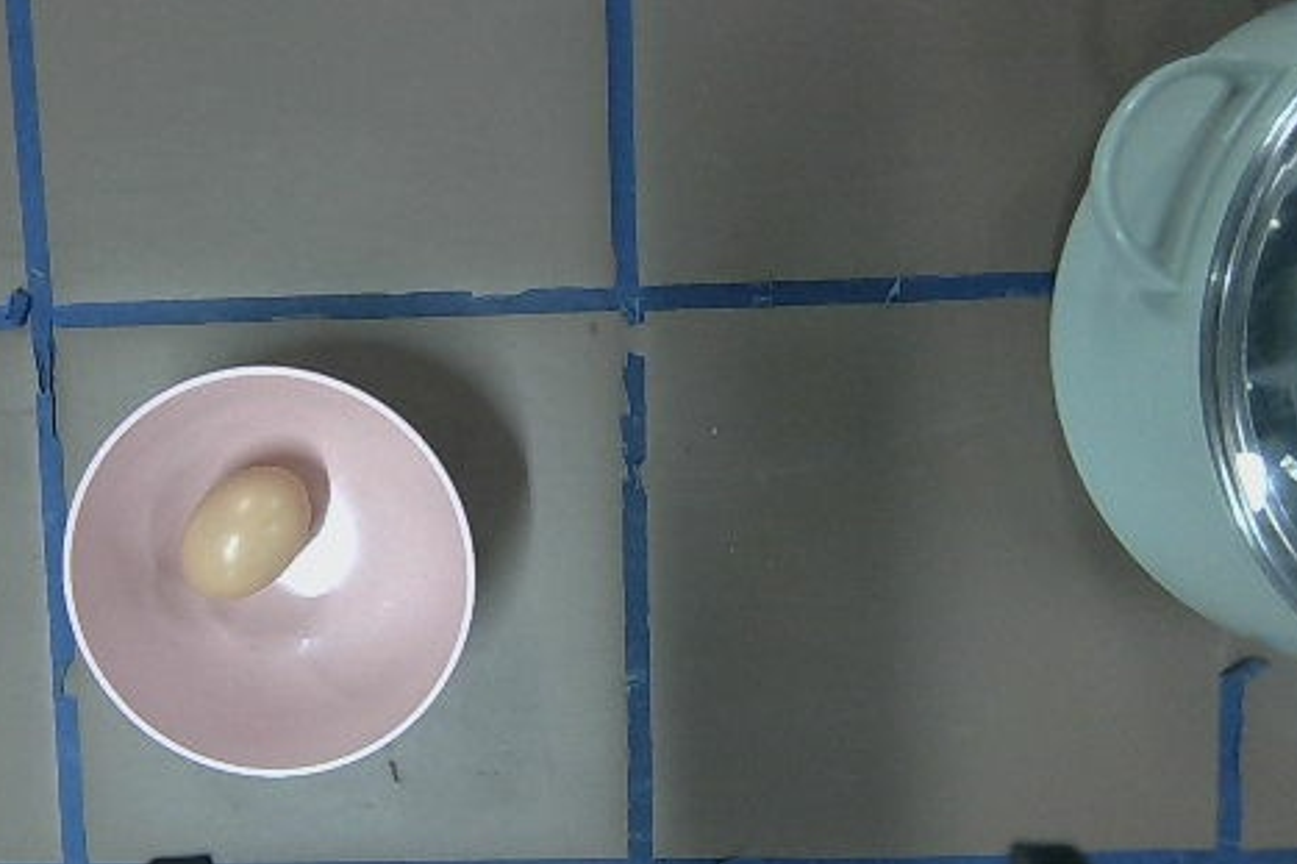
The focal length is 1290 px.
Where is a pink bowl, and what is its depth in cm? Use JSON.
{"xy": [287, 682], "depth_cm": 50.8}
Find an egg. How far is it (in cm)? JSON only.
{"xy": [251, 523], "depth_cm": 49.2}
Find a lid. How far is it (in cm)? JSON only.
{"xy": [1292, 323], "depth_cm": 45.7}
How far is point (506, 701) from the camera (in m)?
0.531
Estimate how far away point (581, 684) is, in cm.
52.9
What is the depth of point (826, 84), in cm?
50.0
